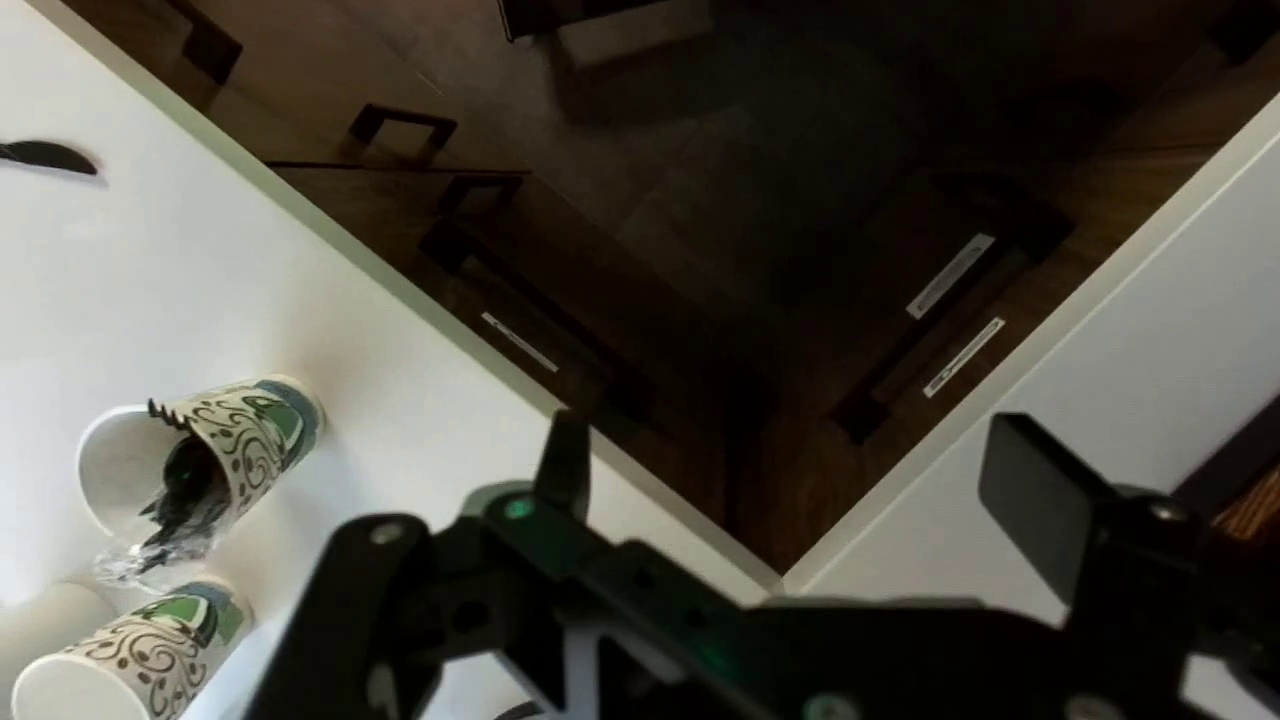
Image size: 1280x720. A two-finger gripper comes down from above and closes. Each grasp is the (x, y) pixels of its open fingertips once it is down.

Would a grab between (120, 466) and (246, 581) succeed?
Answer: Yes

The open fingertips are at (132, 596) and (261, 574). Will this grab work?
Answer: No

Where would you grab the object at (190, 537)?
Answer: [[155, 452], [168, 595]]

